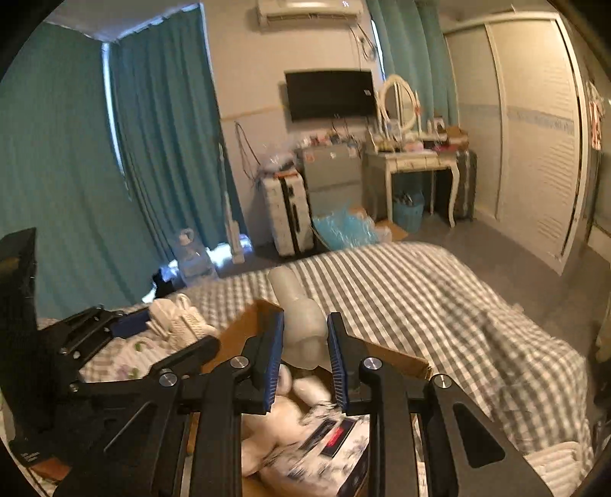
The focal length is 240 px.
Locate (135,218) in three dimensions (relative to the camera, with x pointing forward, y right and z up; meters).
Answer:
(1.638, -1.455, 0.328)

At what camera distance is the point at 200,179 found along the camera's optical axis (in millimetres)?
1770

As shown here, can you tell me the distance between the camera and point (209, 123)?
61.83 inches

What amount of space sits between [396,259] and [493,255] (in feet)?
5.090

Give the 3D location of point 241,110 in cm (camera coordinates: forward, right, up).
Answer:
(153.1, -49.1, 113.4)

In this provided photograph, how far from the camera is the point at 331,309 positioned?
1.284 feet

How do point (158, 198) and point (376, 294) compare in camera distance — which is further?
point (158, 198)

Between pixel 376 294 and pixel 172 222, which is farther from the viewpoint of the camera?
pixel 172 222

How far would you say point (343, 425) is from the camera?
17.8 cm

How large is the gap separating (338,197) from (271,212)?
0.487 m

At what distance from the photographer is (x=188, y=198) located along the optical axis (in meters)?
1.796

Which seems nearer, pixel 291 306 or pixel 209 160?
pixel 291 306

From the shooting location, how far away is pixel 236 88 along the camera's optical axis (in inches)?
56.58

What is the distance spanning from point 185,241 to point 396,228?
1.433 meters

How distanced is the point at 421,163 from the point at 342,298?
5.285 ft

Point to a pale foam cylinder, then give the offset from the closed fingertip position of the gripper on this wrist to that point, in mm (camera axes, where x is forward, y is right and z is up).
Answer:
(302, 321), offset (-9, -2, 3)

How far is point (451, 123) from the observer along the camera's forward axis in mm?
1725

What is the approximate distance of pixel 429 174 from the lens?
1.919 m
